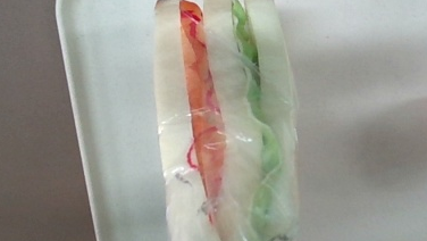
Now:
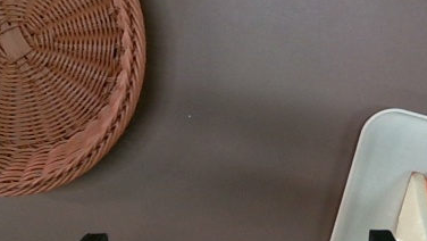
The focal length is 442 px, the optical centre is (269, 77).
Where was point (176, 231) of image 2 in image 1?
out of view
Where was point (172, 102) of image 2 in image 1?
out of view
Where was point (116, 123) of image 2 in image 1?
out of view
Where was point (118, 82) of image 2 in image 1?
out of view
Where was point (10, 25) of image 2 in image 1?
out of view
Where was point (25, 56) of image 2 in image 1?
out of view
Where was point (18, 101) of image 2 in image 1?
out of view
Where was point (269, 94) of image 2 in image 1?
out of view
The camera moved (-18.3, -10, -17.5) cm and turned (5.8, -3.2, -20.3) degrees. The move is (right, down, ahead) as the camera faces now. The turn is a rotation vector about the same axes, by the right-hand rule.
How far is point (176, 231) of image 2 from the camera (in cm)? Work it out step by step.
Same point in image 1: out of view, so can't triangulate
Depth by eye: about 46.8 cm
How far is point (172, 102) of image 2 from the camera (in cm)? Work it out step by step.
Same point in image 1: out of view, so can't triangulate
Depth by eye: about 45.6 cm
